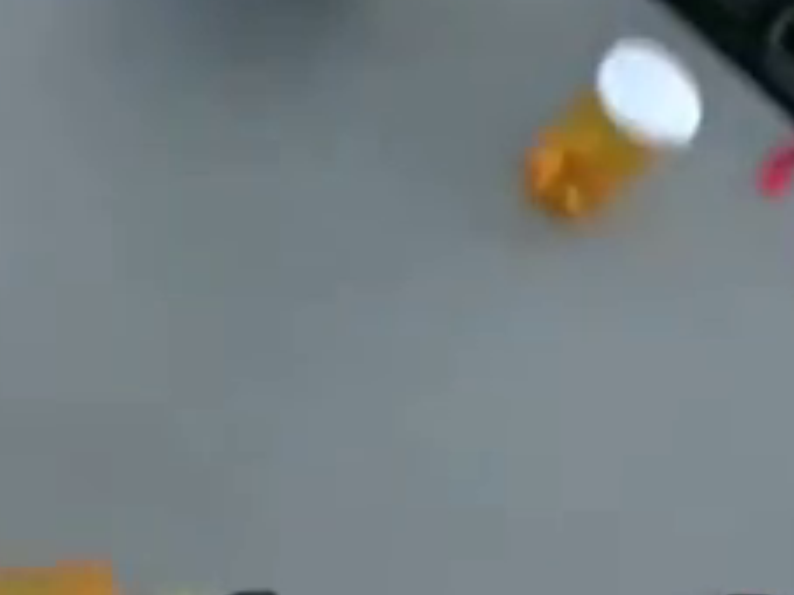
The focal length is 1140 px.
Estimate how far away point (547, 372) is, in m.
0.442
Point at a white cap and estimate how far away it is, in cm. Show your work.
Pixel: (645, 85)
Edges: (607, 53), (694, 139)
Size in pixels = √((694 − 607)² + (139 − 53)²) = 122 px
True size ≈ 4.7 cm
Distance from the camera = focal length × true size ÷ size in pixels = 1140 × 4.7 ÷ 122 = 43.9 cm
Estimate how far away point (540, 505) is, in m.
0.415
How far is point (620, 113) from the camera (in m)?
0.430
